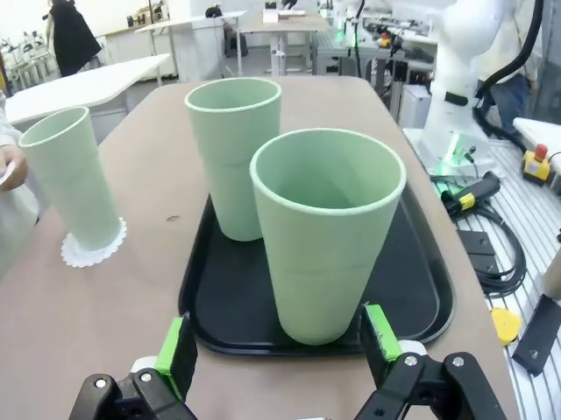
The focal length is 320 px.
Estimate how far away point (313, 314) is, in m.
0.214
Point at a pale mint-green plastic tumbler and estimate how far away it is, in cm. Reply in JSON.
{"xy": [234, 113], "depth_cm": 23.9}
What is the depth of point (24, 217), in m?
0.478
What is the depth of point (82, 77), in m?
1.170
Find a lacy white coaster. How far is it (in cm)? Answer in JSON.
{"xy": [76, 257], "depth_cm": 33.5}
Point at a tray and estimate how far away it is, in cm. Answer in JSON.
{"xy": [226, 289], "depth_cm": 30.3}
